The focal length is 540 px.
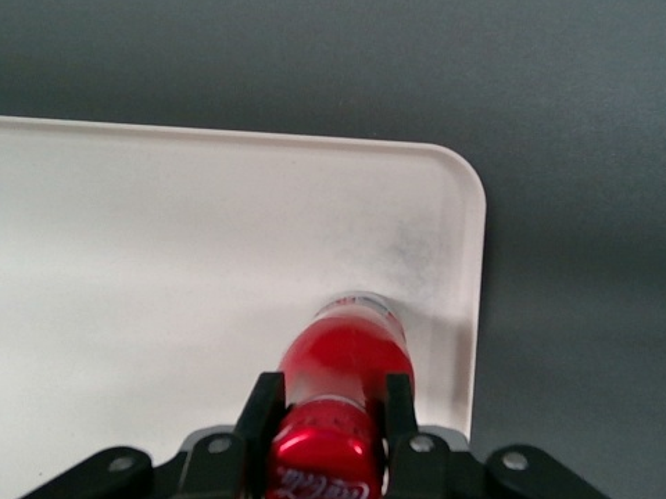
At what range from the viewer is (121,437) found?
1.051ft

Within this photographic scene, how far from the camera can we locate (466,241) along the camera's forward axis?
30.1 cm

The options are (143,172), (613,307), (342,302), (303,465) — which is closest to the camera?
(303,465)

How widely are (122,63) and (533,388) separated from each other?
0.31 metres

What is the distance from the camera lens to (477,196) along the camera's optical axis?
0.29 metres

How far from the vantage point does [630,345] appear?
0.29 m

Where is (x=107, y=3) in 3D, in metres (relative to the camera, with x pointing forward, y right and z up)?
(0.321, -0.136, 0.149)

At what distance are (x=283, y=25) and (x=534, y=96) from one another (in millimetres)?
153

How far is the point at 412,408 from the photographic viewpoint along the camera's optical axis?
13.0 centimetres

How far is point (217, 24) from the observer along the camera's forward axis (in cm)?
31.5

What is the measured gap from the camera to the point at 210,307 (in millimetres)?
316

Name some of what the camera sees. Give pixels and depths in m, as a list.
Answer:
- coke bottle (333, 383): 0.154 m
- pale beige-pink tray (77, 259): 0.323 m

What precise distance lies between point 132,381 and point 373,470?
23.5cm

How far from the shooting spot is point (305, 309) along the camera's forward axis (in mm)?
311

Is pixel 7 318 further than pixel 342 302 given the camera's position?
Yes

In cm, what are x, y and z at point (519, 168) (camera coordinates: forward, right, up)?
(30.0, 10.7, 4.7)

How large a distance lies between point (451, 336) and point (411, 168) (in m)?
0.10
